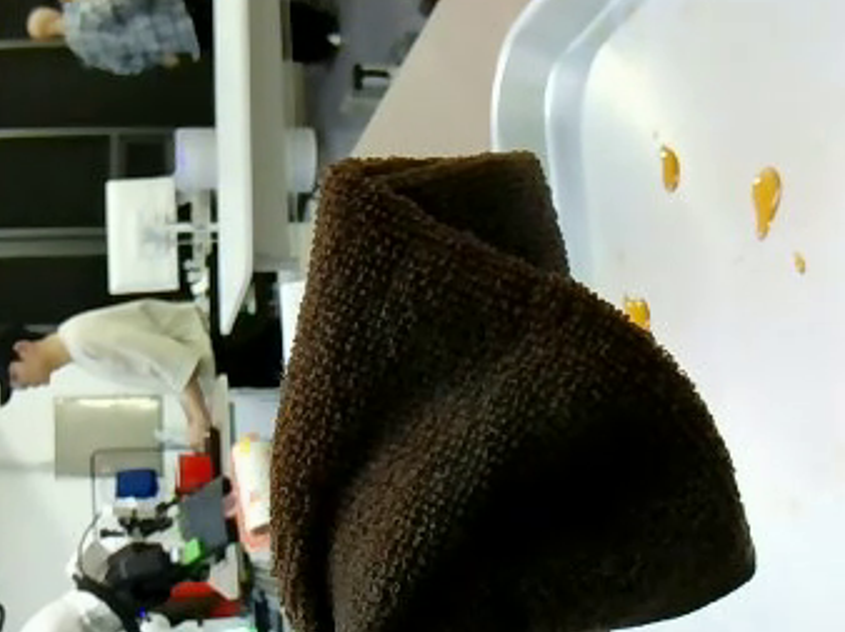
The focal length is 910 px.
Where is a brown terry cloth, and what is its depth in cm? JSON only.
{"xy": [506, 478], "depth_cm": 11.4}
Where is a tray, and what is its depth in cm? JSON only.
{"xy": [738, 21], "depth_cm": 29.7}
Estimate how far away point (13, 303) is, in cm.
573.6
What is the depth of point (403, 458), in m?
0.118
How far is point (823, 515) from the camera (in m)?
0.271
